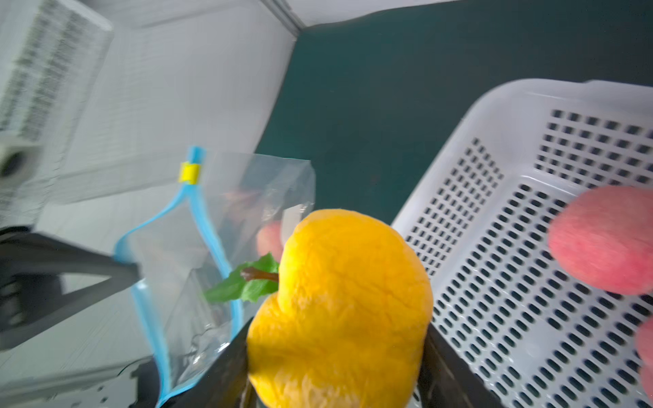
For a person standing where the camera is and facing the same way, which hand, right or left, is farther from the white basket at pixel <547, 139>? Answer: left
To put the white basket at pixel <547, 139> at the image centre by turning the camera, should the camera turn left or right? Answer: right
